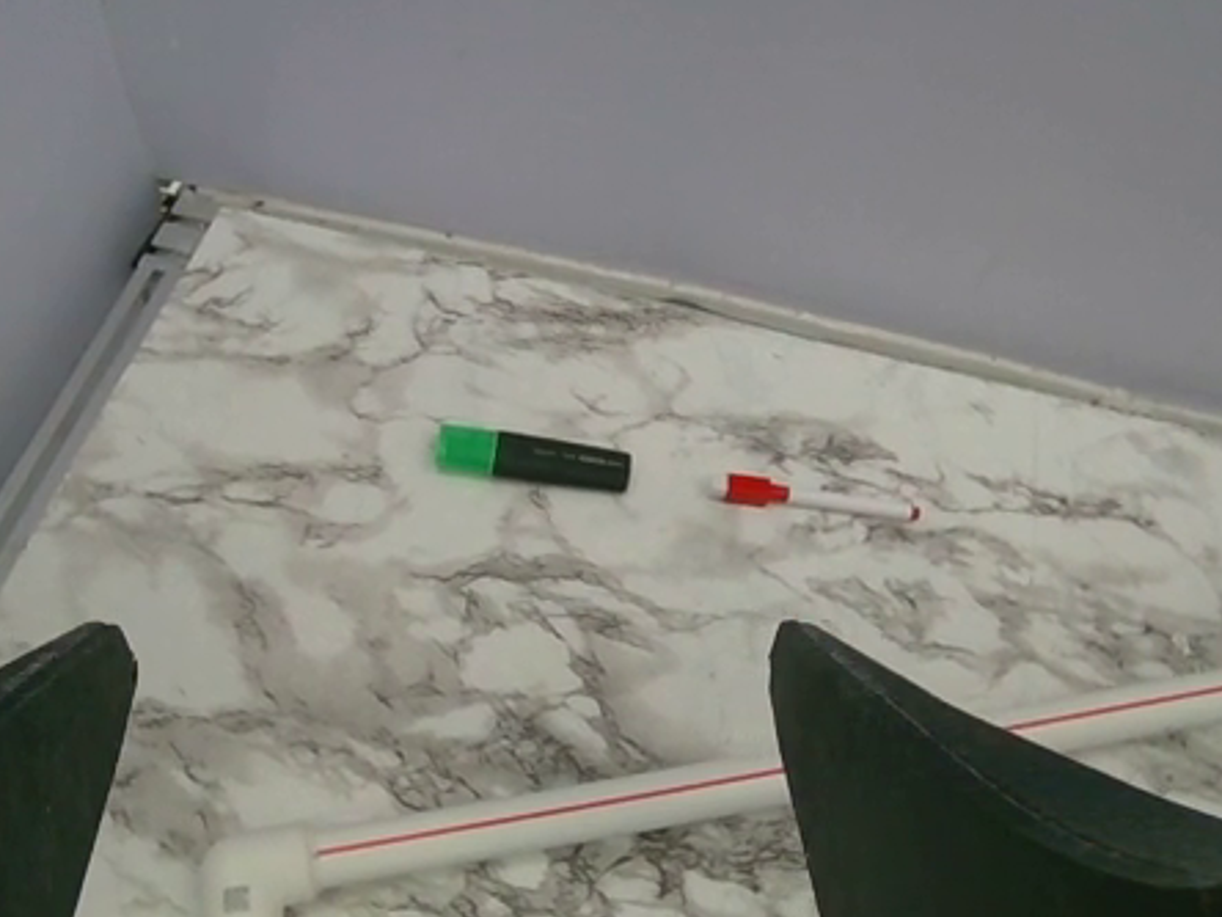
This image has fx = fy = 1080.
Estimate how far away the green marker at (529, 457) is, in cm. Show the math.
Physical size ≈ 10.5 cm
Edges: (436, 445), (629, 471)
Apparent size = sqrt((629 - 436)^2 + (471 - 445)^2) = 195 px
Depth = focal length * physical size / apparent size = 1080 * 10.5 / 195 = 58.2 cm
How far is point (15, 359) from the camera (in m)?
0.60
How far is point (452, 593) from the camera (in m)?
0.55
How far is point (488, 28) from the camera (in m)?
0.56
